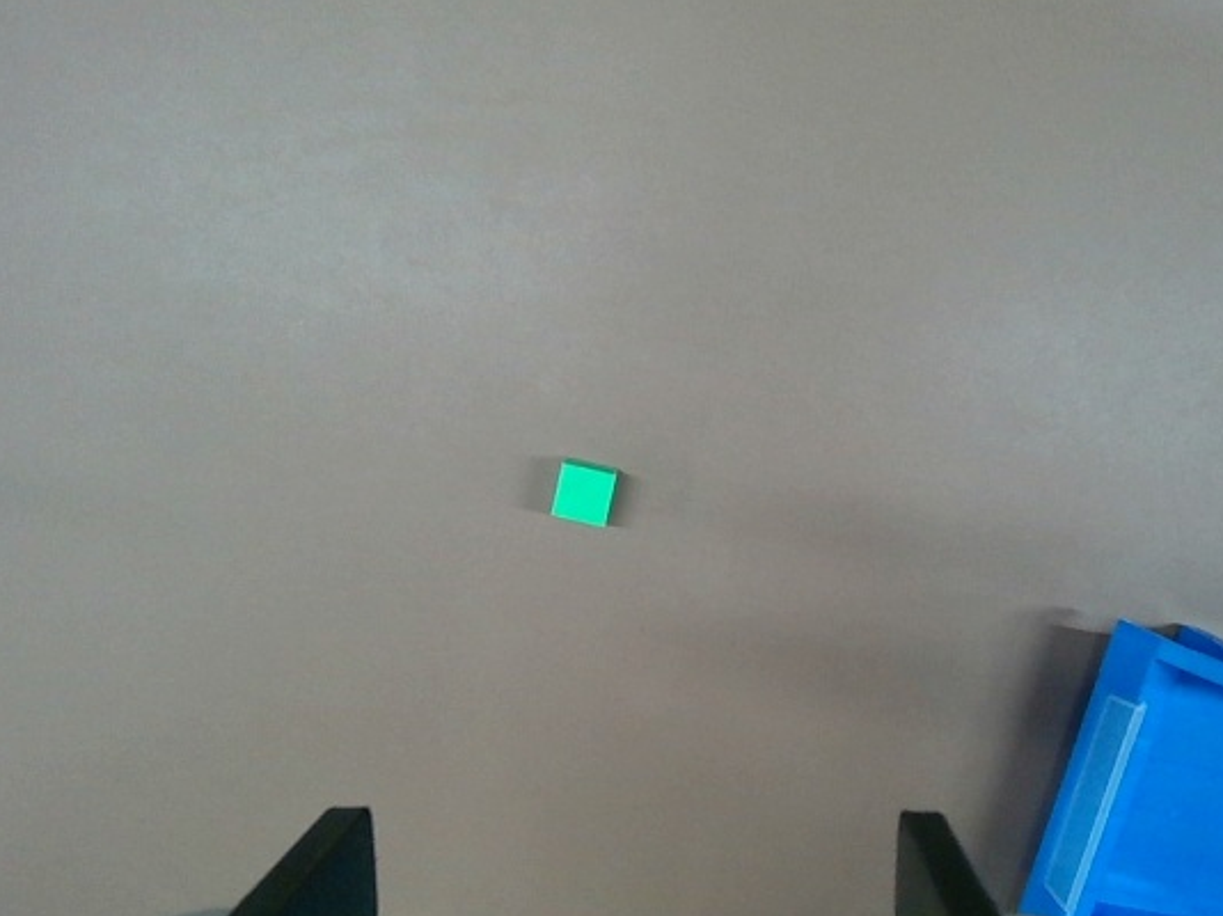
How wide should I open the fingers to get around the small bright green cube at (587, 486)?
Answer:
roughly 3.6 cm
